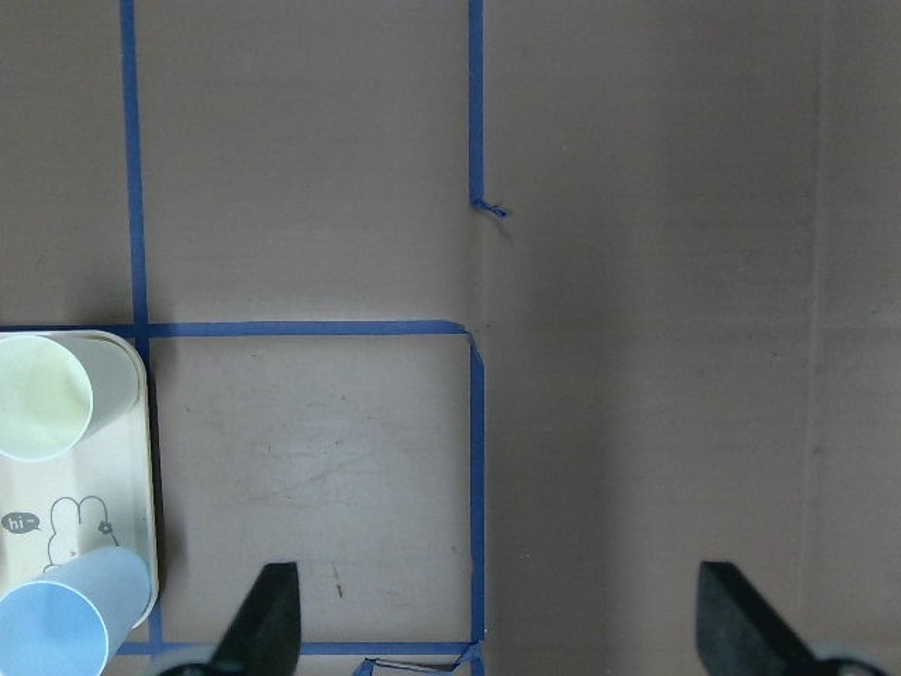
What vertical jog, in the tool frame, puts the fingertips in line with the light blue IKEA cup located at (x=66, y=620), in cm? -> You'd move 16.7 centimeters down.
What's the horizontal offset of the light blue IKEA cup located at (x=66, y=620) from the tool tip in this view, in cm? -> From here, 28.2 centimeters to the left.
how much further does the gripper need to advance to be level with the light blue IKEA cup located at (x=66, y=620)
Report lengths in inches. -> About 10.8 inches along the axis.
